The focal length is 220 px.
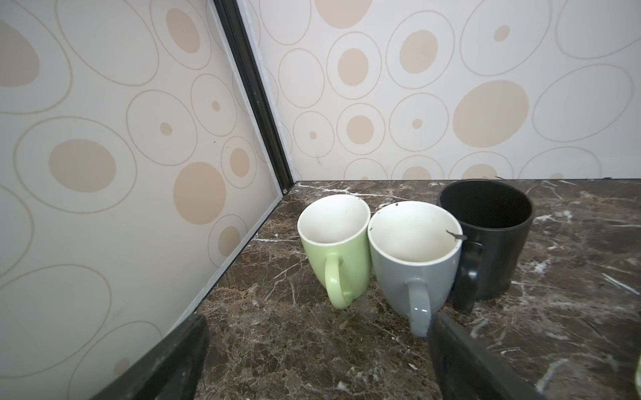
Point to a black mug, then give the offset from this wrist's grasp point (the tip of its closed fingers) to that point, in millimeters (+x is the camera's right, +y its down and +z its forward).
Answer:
(492,242), offset (155, -16, 103)

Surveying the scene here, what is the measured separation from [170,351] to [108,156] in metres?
0.315

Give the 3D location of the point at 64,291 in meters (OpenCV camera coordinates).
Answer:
(-0.279, 0.094, 0.246)

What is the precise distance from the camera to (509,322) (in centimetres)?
22.1

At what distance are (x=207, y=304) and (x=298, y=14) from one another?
47.5 cm

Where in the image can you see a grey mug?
[413, 257]

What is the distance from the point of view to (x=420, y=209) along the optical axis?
0.233 m

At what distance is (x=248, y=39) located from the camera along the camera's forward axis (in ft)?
1.481

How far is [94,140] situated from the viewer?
268 millimetres

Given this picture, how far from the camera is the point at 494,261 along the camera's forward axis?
208mm

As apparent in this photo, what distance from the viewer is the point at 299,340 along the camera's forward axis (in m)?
0.255

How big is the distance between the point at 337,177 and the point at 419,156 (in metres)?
0.190

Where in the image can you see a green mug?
(337,242)

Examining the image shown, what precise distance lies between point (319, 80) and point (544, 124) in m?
0.391

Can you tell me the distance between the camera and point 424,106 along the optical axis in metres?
0.412

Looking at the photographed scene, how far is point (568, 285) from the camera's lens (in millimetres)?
235

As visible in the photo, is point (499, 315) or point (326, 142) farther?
point (326, 142)

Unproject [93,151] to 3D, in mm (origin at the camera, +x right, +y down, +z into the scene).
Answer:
(-268, -55, 267)

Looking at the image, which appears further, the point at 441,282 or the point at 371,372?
the point at 371,372
